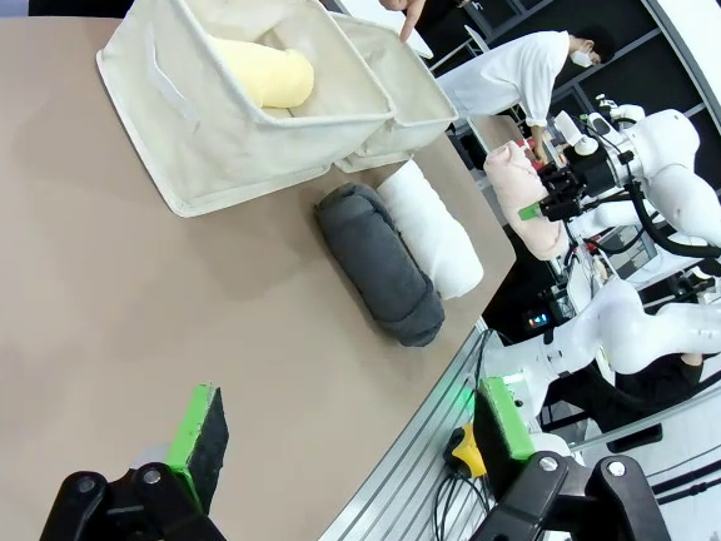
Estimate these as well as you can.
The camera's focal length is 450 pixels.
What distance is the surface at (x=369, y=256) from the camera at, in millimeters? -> 513 millimeters.
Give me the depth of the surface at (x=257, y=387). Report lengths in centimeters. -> 38.3 centimeters.
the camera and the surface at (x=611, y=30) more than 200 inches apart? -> No.
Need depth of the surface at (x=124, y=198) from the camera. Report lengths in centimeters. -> 35.9 centimeters.
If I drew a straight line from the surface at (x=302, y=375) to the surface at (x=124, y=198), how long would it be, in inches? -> 9.2 inches.
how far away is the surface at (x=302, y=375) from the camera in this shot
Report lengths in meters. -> 0.430 meters.
